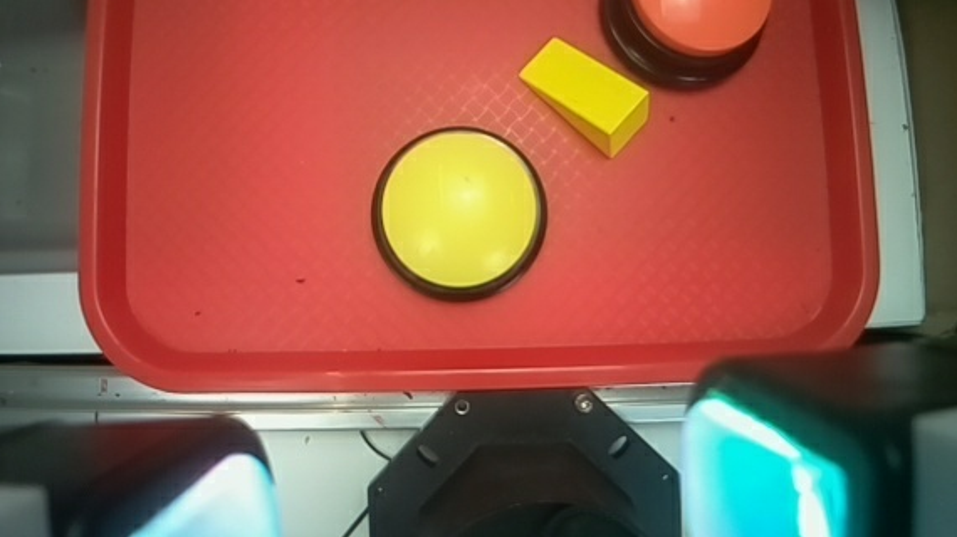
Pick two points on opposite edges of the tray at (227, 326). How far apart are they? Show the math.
Physical size: about 43.6 cm
Edge pixels: (84, 115), (865, 115)
Size in pixels = 865 - 84 = 781 px
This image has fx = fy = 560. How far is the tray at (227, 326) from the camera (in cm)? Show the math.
Depth = focal length * physical size / size in pixels = 560 * 43.6 / 781 = 31.3 cm
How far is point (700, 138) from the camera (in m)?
0.311
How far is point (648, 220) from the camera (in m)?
0.308
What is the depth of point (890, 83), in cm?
33.3
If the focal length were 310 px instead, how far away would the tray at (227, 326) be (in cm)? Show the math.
Depth = focal length * physical size / size in pixels = 310 * 43.6 / 781 = 17.3 cm
